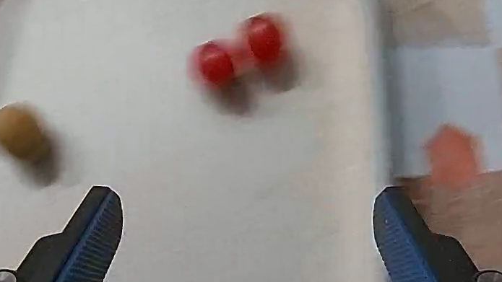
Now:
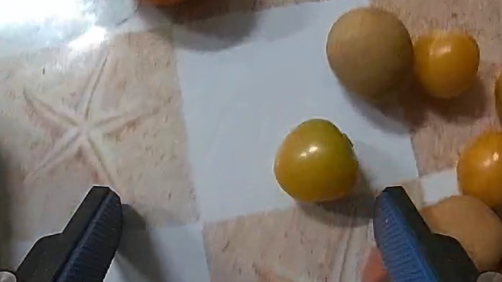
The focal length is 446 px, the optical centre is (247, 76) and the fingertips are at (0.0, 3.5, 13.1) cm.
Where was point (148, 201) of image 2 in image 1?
[466, 32]
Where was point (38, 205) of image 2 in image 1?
[411, 28]
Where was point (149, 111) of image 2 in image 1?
out of view
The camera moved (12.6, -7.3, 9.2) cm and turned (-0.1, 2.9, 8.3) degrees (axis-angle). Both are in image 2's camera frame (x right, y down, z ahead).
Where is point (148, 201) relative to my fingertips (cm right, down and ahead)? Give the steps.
In image 1: (466, 32)
Lens distortion: too large to triangulate
Depth by eye ~ 12.2 cm
Right of the camera ~ -2.8 cm
Down from the camera ~ 3.6 cm
Offset = (right, down, depth) - fingertips = (-2.8, 3.6, 12.2) - (0.0, 3.5, 13.1) = (-2.8, 0.1, -0.9) cm
Would closing now pinch that exact spot? maybe
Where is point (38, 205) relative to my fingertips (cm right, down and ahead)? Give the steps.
In image 1: (411, 28)
Lens distortion: too large to triangulate
Depth by eye ~ 12.1 cm
Right of the camera ~ -6.3 cm
Down from the camera ~ 3.9 cm
Offset = (right, down, depth) - fingertips = (-6.3, 3.9, 12.1) - (0.0, 3.5, 13.1) = (-6.3, 0.4, -1.0) cm
Would closing now pinch that exact spot? no
